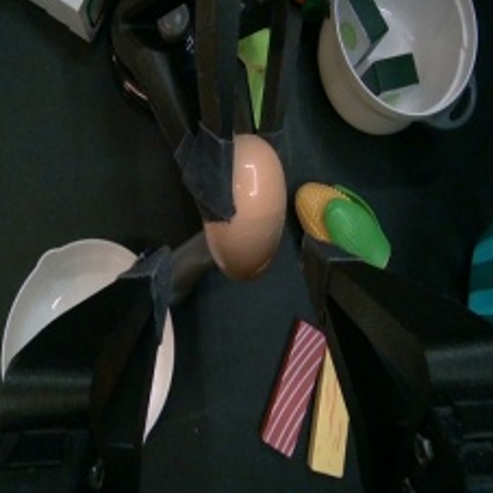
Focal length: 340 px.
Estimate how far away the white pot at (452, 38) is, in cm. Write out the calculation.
Actual size: about 13.2 cm
Edges: (320, 36), (476, 36)
Size in pixels = 476 - 320 = 156 px
Distance from the camera = focal length * actual size / size in pixels = 340 * 13.2 / 156 = 28.8 cm
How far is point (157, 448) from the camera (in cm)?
26.4
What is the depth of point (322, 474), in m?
0.28
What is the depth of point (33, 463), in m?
0.07
